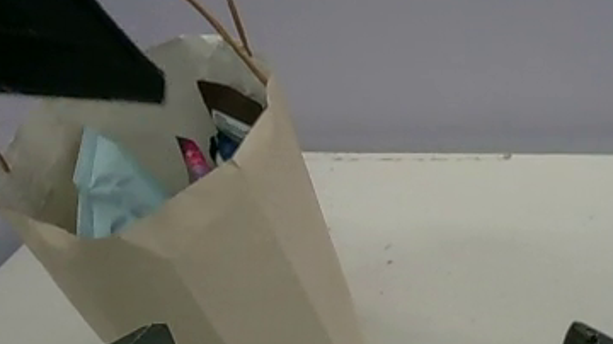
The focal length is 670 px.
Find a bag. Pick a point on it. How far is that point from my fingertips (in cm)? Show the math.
Where the fingertips would meet: pixel (363, 324), depth ≈ 14.9 cm
Bag: pixel (232, 266), depth ≈ 37.8 cm
Ahead = object depth − fingertip depth = 37.8 − 14.9 = 22.9 cm
Right of the fingertips ≈ -7.6 cm
Down from the fingertips ≈ -0.5 cm
Straight-line distance = √(ahead² + right² + down²) = √(22.9² + (-7.6)² + (-0.5)²) = 24.1 cm
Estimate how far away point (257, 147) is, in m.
0.364
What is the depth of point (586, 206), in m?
0.720
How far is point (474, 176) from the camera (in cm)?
81.1
